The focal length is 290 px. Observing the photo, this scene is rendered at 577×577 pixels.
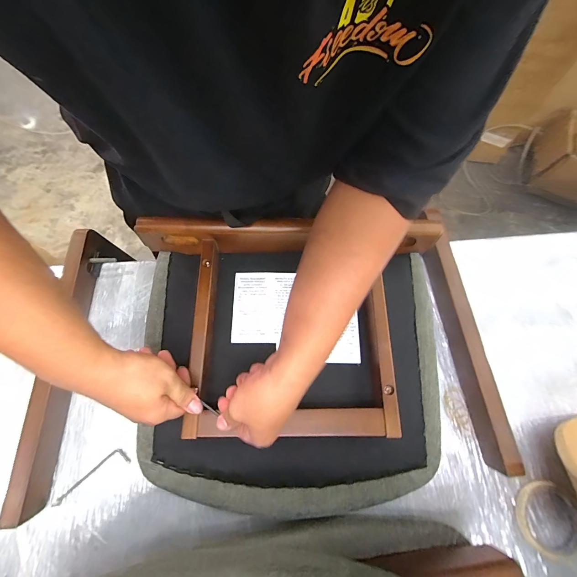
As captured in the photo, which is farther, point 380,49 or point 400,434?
point 400,434

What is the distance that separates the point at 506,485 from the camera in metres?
0.43

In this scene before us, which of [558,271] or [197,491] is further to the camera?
[558,271]

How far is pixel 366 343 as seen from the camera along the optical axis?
0.46 meters

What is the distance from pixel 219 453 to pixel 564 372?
62.4cm

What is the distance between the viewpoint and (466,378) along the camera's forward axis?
1.566 ft

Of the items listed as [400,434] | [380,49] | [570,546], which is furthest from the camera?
[570,546]

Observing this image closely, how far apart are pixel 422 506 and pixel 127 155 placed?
1.933 feet

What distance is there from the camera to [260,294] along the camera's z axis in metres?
0.49

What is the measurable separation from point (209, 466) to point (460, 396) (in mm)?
409

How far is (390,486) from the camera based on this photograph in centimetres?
39.8

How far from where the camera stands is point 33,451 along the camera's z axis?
1.394ft

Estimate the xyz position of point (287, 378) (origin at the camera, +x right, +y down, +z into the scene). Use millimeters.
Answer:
(-1, 92, 297)

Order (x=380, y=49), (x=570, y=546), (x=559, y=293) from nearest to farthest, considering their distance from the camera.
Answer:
(x=380, y=49)
(x=570, y=546)
(x=559, y=293)

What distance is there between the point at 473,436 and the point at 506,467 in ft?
0.20

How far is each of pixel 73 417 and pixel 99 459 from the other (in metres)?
0.08

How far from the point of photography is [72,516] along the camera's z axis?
16.58 inches

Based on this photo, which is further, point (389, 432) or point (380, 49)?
point (389, 432)

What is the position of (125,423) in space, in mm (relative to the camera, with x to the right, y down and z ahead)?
(-259, 214, 462)

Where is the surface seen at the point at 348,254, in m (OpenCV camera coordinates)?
(0.059, -0.033, 0.286)

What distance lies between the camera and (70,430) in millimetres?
452

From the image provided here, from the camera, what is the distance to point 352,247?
0.28 m

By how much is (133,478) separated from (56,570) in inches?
5.36
